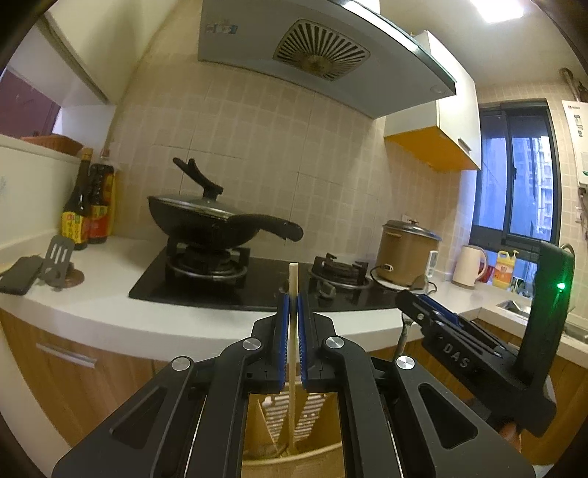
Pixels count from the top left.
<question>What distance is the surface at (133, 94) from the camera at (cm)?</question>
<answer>57.1 cm</answer>
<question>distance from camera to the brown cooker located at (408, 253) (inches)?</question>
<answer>31.3 in</answer>
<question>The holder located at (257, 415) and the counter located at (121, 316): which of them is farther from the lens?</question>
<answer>the counter</answer>
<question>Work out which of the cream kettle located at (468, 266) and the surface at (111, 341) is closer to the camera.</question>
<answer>the surface at (111, 341)</answer>
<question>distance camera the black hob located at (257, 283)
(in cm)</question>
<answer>52.7 cm</answer>
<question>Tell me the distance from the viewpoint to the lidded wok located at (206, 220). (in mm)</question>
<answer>422 mm</answer>
